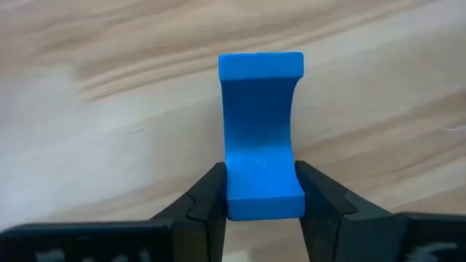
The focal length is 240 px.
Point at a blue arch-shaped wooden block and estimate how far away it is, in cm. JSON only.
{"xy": [260, 135], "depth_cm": 10.1}
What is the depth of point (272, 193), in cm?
8.7
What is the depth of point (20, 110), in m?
0.13
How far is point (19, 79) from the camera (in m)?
0.12
